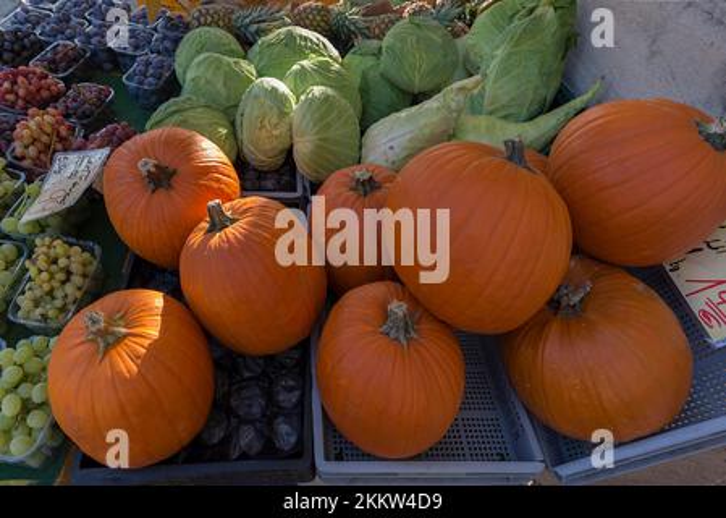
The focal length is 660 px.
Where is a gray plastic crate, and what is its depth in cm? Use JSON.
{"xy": [463, 447], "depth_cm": 122.2}
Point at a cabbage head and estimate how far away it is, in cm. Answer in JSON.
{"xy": [324, 133], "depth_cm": 147.7}
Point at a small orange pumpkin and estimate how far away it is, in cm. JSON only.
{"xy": [602, 356], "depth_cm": 110.9}
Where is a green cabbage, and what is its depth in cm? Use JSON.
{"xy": [416, 127], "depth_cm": 145.2}
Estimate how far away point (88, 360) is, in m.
1.080
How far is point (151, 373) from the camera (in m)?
1.090
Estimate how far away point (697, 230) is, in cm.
114.2
